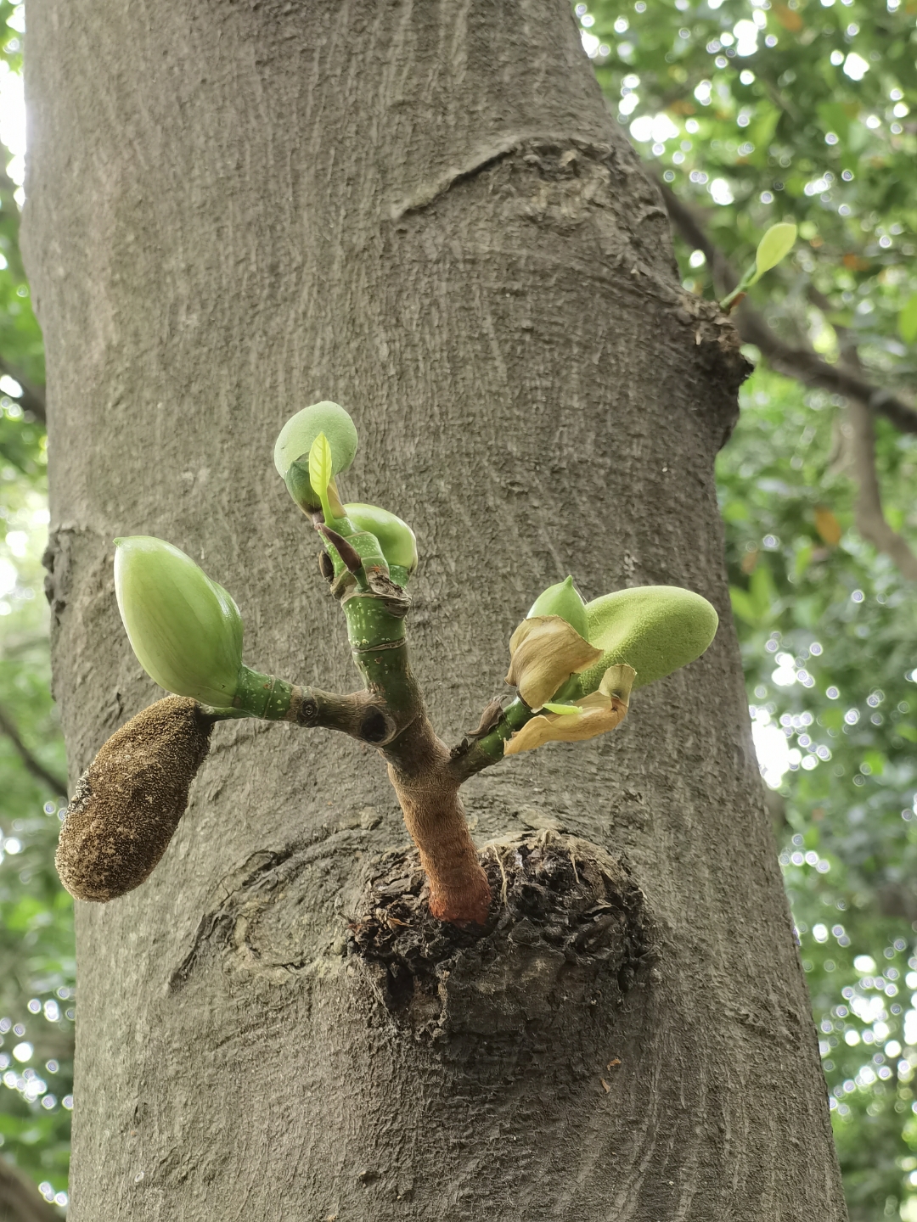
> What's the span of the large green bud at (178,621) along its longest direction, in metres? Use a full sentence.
In real life, the large green bud at (178,621) is about 0.05 m long.
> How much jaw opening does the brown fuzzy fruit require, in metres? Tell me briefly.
Measured across, the brown fuzzy fruit comes to 0.03 m.
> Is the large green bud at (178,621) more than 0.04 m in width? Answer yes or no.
No
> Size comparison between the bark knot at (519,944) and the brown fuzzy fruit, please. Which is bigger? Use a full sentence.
Of the two objects, the bark knot at (519,944) and the brown fuzzy fruit, the larger is the bark knot.
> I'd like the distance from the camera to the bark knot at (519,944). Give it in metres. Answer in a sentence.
The camera's distance to the bark knot at (519,944) comes out to 0.52 m.
